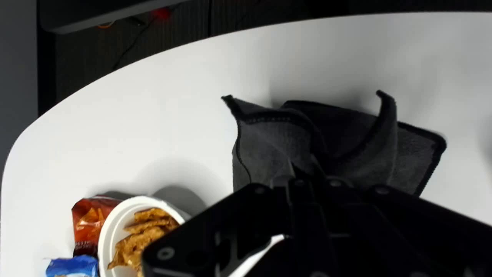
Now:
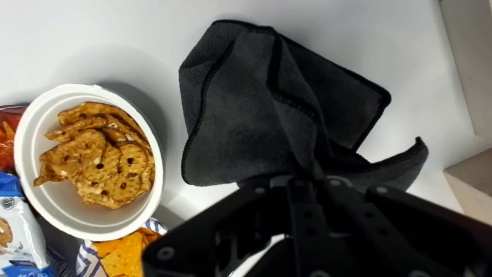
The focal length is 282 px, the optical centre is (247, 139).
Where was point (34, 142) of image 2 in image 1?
[114, 233]
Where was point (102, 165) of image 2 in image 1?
hidden
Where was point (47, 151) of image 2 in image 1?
[122, 239]
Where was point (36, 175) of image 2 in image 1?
[110, 260]
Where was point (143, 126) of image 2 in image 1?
hidden
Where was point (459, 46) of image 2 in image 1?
out of view
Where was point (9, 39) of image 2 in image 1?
[115, 143]
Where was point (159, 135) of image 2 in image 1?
hidden
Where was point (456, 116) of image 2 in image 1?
out of view
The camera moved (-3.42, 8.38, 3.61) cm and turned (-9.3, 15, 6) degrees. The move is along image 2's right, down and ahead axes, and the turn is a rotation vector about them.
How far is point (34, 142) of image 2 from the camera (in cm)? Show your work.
In image 1: (114, 233)
Lens distortion: small
With the camera's turn undone = (114, 233) rotated by (9.3, -15, -6) degrees = (29, 215)
Parallax in y = 215 - 142 = 73 px
Pixels from centre = 215 - 139 = 76 px
Depth = (focal length * move down - pixels from centre * move ahead) / parallax = (282 * 8.38 - 76 * 3.61) / 73 = (2363.16 - 274.36) / 73 = 2088.8 / 73 = 28.6 cm
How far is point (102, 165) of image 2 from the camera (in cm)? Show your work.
In image 1: hidden, so can't triangulate
Estimated depth: about 30.3 cm
